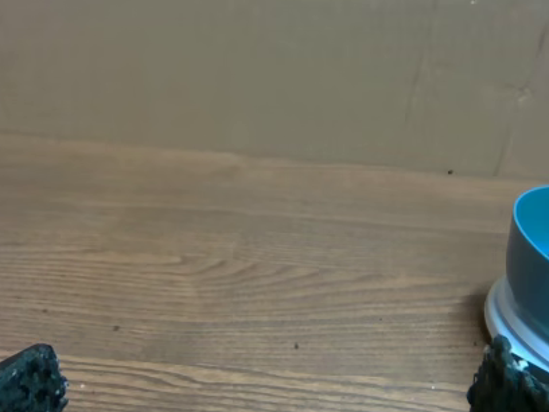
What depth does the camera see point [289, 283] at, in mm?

The camera is 377 millimetres from point [289, 283].

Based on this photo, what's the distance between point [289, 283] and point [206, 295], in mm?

They're about 72 millimetres apart.

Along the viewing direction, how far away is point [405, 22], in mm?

Approximately 530 millimetres.

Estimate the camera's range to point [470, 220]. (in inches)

Roughly 19.6 inches.

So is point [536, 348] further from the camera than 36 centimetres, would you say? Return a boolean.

false

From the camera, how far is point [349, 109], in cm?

The camera is 58.3 centimetres from point [349, 109].

